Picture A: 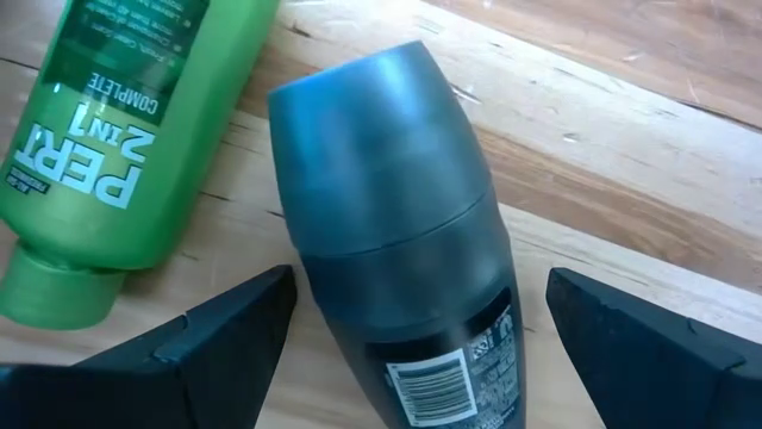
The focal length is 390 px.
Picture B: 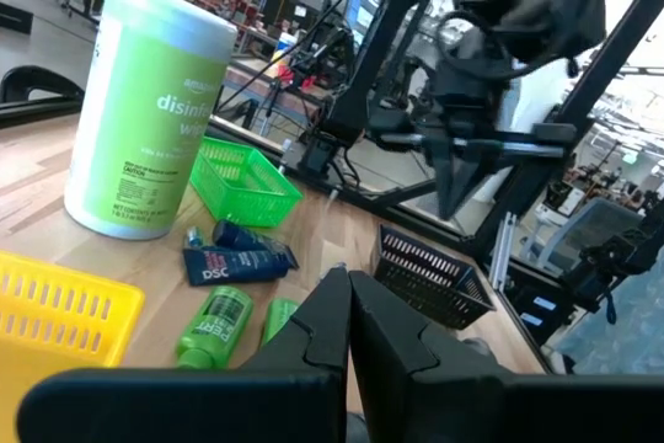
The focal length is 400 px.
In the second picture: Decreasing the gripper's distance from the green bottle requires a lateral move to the left.
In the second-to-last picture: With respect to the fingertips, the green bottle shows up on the left side of the frame.
